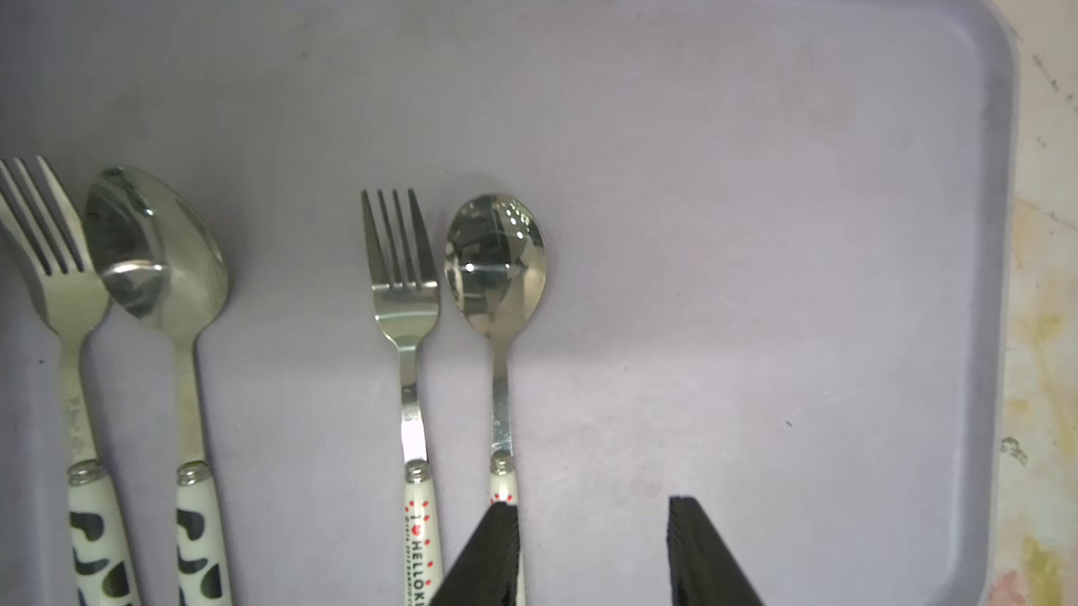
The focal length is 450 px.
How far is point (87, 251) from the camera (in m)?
0.15
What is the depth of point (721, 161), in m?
0.18
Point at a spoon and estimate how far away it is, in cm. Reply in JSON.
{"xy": [153, 248], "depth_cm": 13.9}
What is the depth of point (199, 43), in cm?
15.5
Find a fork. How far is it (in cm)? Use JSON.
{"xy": [65, 287], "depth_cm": 14.9}
